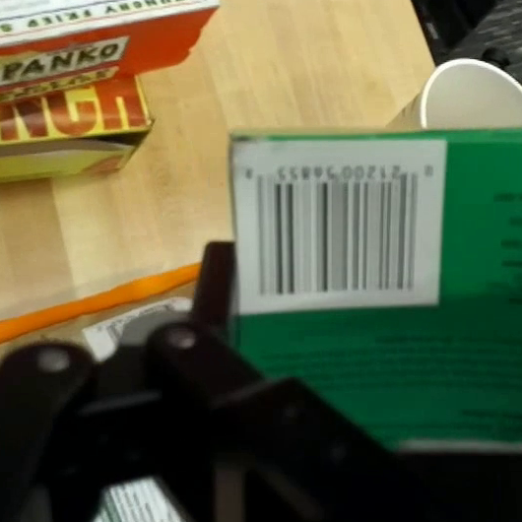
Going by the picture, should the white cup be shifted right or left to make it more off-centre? right
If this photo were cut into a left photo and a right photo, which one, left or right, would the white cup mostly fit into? right
